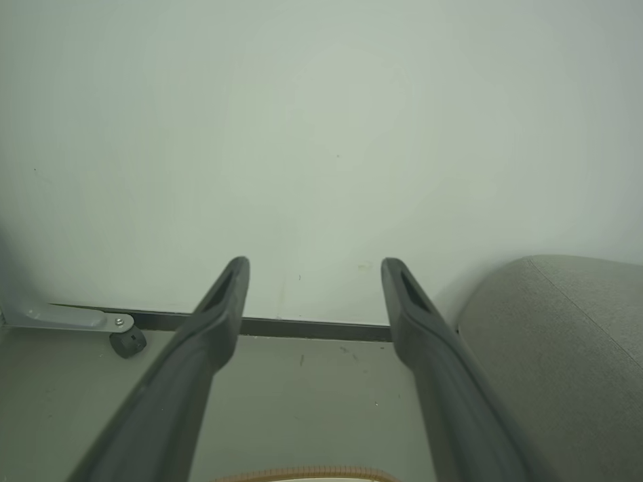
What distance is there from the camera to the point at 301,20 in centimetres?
40.7

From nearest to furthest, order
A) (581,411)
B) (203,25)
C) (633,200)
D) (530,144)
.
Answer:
(203,25), (581,411), (530,144), (633,200)

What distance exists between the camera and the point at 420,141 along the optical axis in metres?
0.52

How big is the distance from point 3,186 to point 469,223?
78.0 cm

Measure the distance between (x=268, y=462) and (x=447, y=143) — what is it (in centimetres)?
58.4

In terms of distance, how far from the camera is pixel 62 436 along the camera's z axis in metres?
0.47

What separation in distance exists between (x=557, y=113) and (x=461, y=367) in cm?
62.1

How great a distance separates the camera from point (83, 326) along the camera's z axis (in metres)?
0.55

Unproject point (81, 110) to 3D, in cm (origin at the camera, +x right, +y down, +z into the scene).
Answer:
(-32.4, -17.7, 42.4)

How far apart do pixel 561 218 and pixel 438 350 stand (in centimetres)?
73.5

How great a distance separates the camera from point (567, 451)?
0.46 metres

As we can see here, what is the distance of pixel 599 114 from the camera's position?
21.25 inches

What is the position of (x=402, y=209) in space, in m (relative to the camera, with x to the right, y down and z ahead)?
(0.147, -0.056, 0.595)

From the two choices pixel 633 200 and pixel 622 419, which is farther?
pixel 633 200

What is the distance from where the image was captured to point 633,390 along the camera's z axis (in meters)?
0.41

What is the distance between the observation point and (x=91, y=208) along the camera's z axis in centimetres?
50.3

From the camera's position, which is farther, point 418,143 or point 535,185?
point 535,185

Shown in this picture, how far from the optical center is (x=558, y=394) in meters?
0.49

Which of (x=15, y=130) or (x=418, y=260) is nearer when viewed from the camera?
(x=15, y=130)

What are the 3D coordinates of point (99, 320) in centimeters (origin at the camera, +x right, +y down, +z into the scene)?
(-39.3, 14.2, 56.9)

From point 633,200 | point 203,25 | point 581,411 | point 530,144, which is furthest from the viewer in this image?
point 633,200

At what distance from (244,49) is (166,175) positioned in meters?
0.22

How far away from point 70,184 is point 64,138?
0.232 feet
